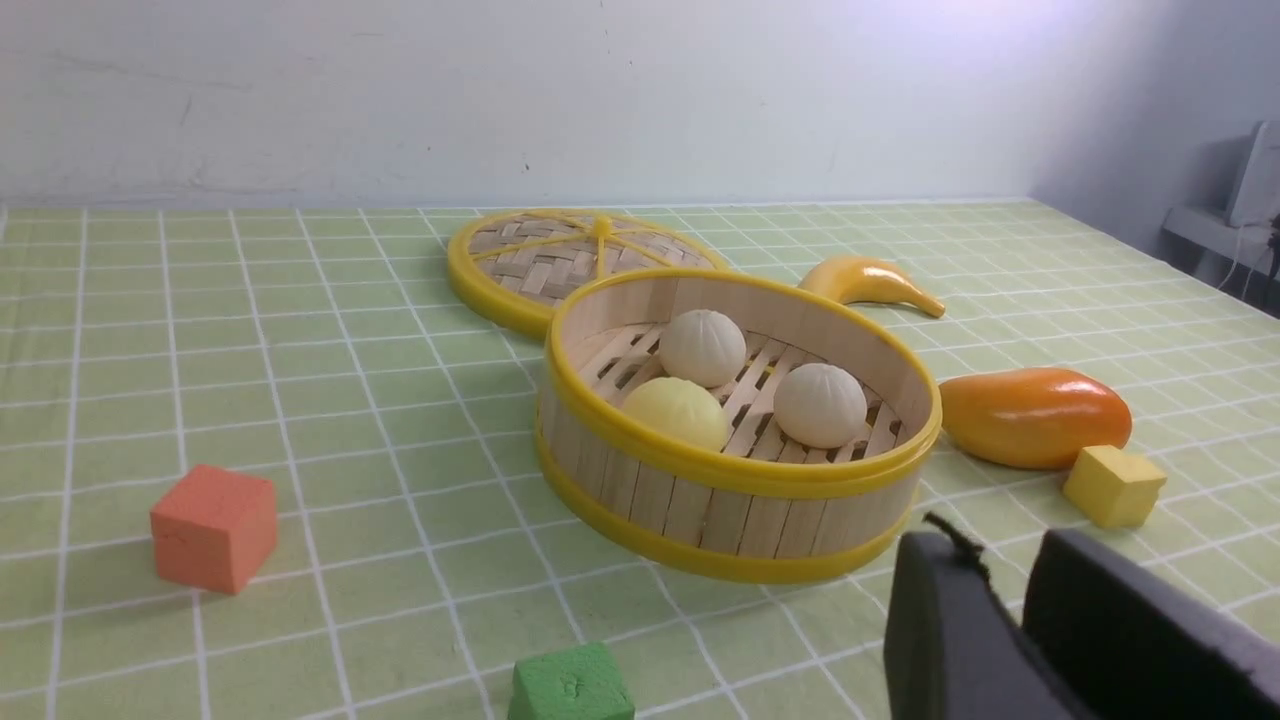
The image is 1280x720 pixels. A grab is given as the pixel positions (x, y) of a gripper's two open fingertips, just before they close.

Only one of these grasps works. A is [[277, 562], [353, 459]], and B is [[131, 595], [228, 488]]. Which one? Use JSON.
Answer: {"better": "B", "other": "finger_hits_object"}

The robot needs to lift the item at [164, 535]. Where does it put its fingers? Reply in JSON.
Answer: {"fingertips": [[140, 512], [322, 545]]}

